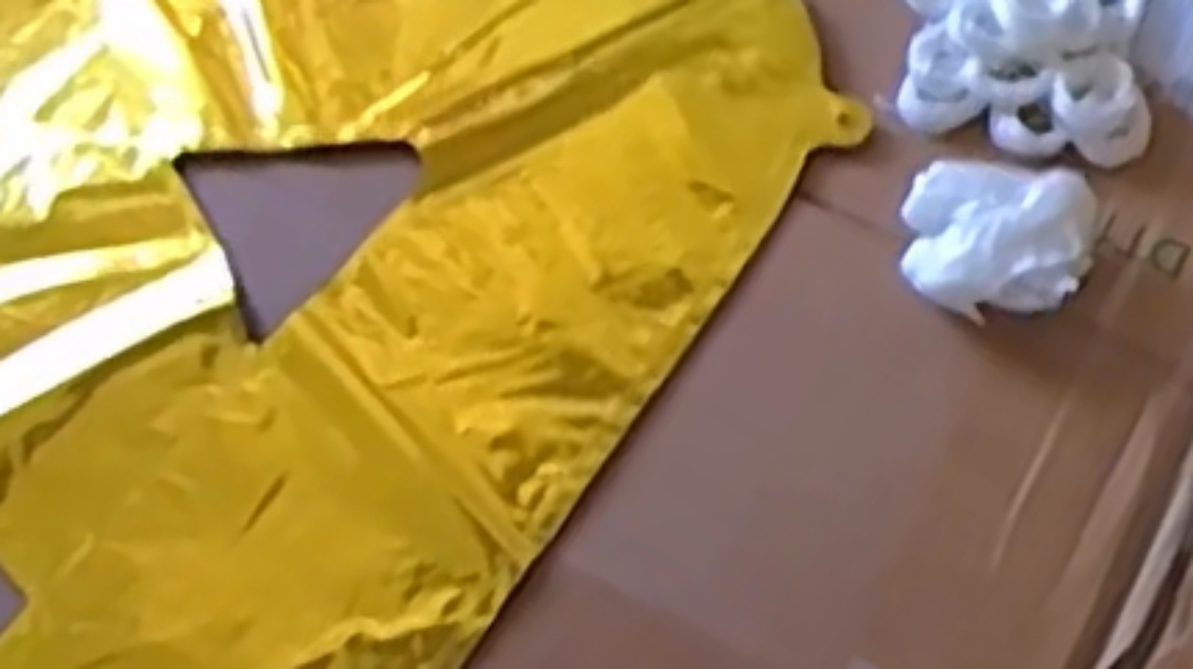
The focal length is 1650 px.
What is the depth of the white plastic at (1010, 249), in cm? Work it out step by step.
Edge pixels: (901, 216), (1098, 216)
Real size ≈ 5.7 cm
Apparent size = 1098 - 901 = 197 px
Depth = focal length * real size / apparent size = 1650 * 5.7 / 197 = 47.7 cm
